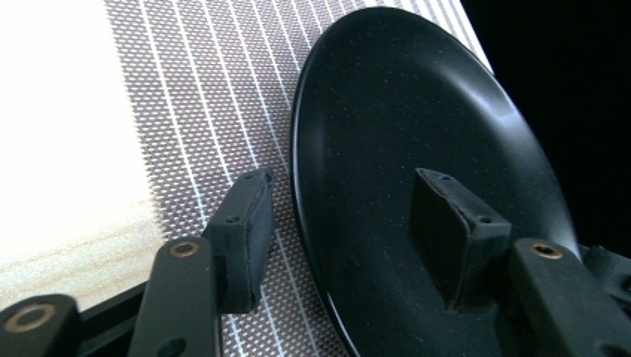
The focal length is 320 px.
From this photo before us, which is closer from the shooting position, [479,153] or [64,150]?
[64,150]

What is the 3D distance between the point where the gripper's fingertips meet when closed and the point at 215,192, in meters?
0.045

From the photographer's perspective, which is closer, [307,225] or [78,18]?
[307,225]

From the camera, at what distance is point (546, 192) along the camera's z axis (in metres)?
0.210

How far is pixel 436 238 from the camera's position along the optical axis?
85 millimetres

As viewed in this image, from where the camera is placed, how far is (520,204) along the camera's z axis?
0.208 m

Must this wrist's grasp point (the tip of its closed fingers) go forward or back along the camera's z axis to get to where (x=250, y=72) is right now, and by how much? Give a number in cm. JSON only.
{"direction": "forward", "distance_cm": 2.7}

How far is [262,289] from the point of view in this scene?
4.50 inches

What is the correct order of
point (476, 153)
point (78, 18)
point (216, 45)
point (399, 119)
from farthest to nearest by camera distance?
1. point (476, 153)
2. point (399, 119)
3. point (216, 45)
4. point (78, 18)

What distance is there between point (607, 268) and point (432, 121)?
0.126 m

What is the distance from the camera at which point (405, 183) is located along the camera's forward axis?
0.163 m

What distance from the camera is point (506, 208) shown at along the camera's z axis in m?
0.204

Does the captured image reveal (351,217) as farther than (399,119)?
No

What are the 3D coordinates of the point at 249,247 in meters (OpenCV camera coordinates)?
(-0.015, 0.016, 0.074)

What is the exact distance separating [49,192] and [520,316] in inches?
4.67

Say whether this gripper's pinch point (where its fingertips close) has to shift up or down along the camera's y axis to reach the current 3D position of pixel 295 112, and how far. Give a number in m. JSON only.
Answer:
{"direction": "up", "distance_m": 0.027}

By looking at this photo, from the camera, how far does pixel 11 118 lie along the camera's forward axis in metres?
0.090

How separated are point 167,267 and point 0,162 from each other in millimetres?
64

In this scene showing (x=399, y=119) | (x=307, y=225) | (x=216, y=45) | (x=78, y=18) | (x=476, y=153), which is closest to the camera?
(x=307, y=225)

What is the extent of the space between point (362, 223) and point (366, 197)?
0.014 meters

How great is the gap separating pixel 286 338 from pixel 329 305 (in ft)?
0.134

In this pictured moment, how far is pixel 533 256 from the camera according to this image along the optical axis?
64 millimetres

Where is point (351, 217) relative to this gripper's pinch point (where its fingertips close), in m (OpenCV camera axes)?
(0.004, 0.007, 0.008)

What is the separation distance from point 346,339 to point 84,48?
0.122 meters

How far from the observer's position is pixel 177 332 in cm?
5.0

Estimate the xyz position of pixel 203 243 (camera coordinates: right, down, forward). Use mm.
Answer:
(-24, 14, 68)

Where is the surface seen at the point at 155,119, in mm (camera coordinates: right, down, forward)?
(-55, -20, 111)
